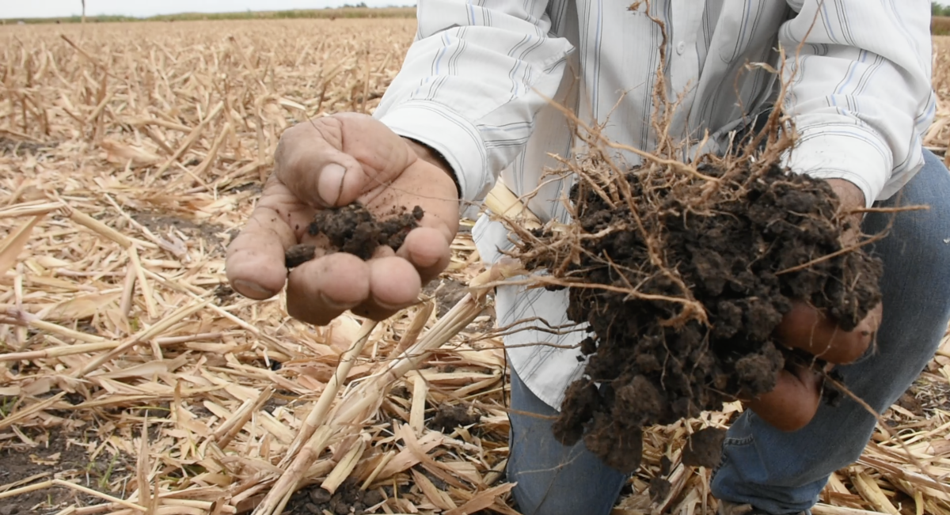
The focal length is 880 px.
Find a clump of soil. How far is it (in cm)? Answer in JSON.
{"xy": [690, 288], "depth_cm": 51.0}
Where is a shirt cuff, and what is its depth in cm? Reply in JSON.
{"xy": [446, 142], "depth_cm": 64.7}
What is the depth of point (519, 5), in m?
0.738
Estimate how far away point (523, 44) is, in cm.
72.5
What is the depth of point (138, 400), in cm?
87.9
